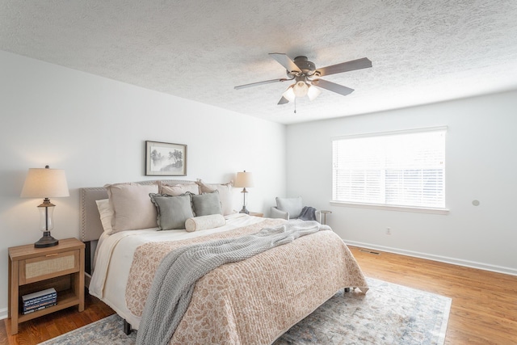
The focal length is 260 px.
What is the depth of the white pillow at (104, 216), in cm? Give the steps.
Opposite edges: (101, 199), (110, 233)
True span ≈ 37.7 cm
Span in the image = √((110 - 101)² + (233 - 199)²) = 35 px
Distance = focal length × true span / span in the image = 260 × 37.7 / 35 = 280.1 cm
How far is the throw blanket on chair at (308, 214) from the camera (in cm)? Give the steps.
Opposite edges: (297, 217), (316, 217)
True span ≈ 36.4 cm
Span in the image = 316 - 297 = 19 px
Distance = focal length × true span / span in the image = 260 × 36.4 / 19 = 498.1 cm
